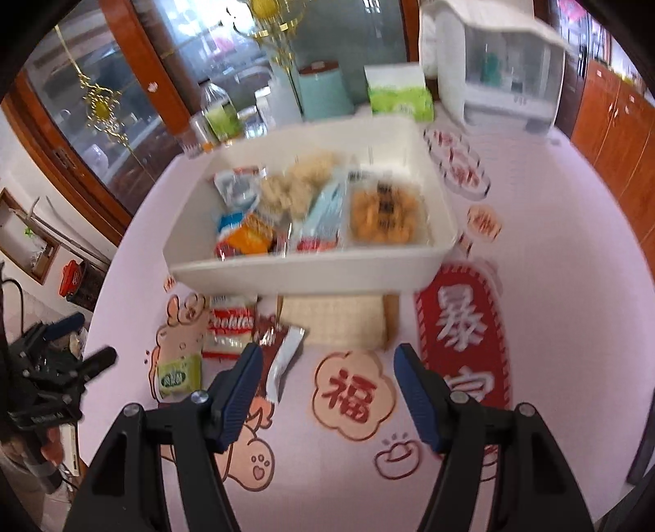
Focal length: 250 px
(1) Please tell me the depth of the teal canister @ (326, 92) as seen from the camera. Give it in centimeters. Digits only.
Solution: 40.5
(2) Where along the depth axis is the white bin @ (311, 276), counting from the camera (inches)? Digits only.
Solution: 9.1
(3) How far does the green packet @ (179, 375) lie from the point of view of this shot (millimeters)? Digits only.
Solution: 246
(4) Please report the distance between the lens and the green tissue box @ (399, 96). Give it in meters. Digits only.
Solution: 0.383
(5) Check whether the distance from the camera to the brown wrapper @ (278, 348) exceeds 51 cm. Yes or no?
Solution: no
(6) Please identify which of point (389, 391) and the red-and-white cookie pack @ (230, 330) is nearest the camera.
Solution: point (389, 391)
